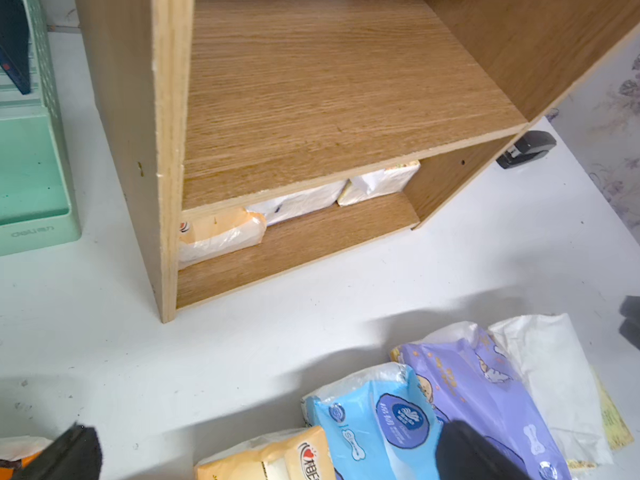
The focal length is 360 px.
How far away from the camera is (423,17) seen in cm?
35.8

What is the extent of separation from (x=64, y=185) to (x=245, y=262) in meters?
0.169

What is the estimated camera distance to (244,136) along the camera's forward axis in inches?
8.40

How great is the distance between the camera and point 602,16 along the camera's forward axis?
0.873ft

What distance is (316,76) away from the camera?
263mm

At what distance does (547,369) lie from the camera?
1.287ft

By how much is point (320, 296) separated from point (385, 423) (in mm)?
127

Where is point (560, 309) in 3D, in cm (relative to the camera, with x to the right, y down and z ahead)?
(29.8, 8.1, 50.0)

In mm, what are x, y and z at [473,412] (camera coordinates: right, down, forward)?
(127, 137, 327)

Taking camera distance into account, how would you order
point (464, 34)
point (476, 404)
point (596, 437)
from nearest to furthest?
point (476, 404)
point (464, 34)
point (596, 437)

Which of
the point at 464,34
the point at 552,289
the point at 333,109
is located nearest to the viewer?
the point at 333,109

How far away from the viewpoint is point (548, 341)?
0.402 meters

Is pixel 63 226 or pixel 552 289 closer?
pixel 63 226

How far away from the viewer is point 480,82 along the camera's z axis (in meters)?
0.335

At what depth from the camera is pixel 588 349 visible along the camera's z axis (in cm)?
48.6

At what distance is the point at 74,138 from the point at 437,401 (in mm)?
433

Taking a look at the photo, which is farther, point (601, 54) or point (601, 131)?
point (601, 131)

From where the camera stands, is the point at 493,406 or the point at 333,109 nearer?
the point at 333,109

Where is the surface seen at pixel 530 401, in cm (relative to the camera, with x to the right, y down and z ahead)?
(18.6, 13.7, 35.4)

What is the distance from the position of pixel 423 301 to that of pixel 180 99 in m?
0.366

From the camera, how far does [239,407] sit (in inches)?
11.98

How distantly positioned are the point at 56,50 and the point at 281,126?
14.68 inches

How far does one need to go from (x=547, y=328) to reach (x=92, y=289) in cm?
45.1
